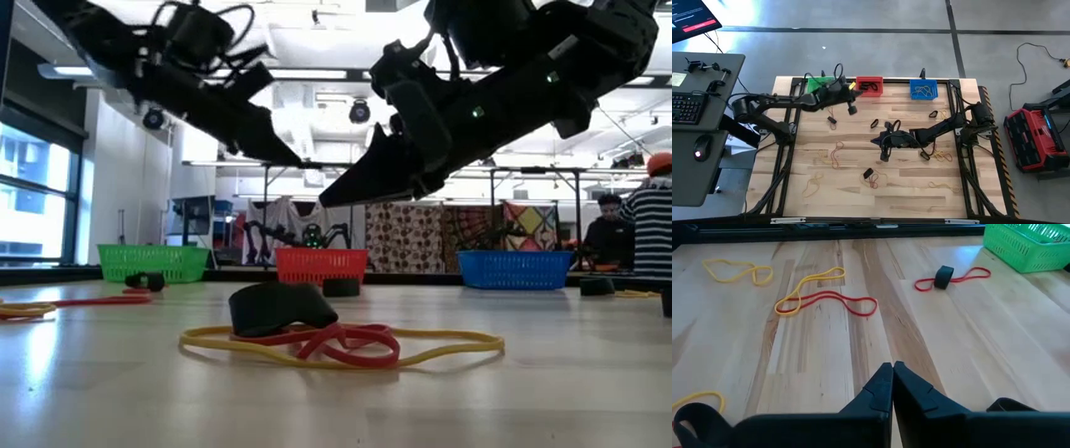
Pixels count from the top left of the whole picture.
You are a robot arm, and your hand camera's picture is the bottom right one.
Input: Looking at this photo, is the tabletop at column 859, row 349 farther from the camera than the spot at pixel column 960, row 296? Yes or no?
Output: no
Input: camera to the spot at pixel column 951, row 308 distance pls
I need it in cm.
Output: about 28.6 centimetres
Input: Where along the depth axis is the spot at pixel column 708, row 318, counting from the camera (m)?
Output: about 0.257 metres
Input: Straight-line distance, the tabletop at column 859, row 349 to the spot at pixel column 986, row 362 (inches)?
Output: about 5.6 inches
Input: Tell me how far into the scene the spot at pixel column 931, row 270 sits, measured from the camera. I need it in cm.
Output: about 35.8 centimetres
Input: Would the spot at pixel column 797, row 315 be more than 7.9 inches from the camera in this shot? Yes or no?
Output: yes
